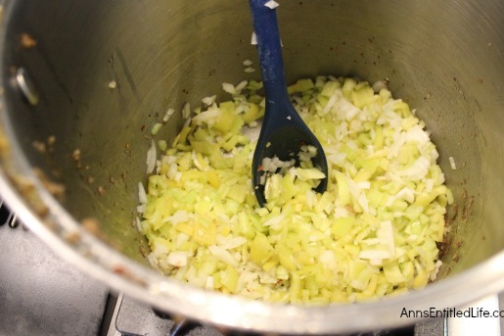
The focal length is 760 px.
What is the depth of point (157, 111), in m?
0.43
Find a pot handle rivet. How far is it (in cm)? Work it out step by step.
Location: (26, 86)
Edges: (18, 69), (35, 105)
Apparent span = √((35 − 18)² + (105 − 69)²) = 40 px
Real span ≈ 1.7 cm
Depth = focal length × real span / apparent span = 760 × 1.7 / 40 = 32.3 cm
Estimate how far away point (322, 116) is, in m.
0.47
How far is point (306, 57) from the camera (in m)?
0.47
